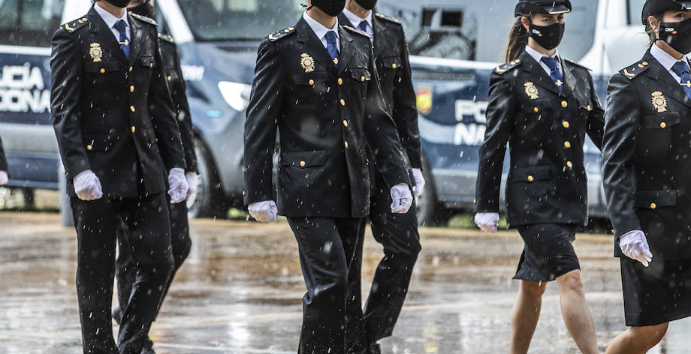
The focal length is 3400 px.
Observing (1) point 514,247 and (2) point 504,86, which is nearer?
(2) point 504,86

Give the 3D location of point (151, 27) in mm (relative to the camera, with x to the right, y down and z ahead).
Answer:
(-882, -681, 15417)

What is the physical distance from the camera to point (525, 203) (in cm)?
1466

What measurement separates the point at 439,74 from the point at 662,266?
58.4 ft

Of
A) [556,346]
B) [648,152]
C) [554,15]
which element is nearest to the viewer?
[648,152]

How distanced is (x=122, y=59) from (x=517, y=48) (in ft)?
6.06

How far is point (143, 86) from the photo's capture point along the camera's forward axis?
15104mm

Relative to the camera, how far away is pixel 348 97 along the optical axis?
1385cm

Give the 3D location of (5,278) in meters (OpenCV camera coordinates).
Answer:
(-2.49, 0.75, 24.90)

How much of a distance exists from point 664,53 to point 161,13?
1907cm

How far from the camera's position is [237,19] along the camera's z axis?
31.9 m

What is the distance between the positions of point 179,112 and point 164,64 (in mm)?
1824

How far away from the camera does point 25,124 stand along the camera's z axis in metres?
32.6

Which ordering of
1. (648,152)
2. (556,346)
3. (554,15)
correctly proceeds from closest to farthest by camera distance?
(648,152) < (554,15) < (556,346)

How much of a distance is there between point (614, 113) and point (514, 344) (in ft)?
8.40

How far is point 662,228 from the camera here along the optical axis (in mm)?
12380

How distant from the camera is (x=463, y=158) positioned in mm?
29771

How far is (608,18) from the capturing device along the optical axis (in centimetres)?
2837

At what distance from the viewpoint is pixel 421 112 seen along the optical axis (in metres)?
30.4

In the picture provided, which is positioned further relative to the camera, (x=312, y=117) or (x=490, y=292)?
(x=490, y=292)

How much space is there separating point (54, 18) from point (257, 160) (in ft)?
64.0

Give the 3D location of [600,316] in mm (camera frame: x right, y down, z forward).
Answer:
(1516, 829, 20231)

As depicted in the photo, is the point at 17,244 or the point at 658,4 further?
the point at 17,244
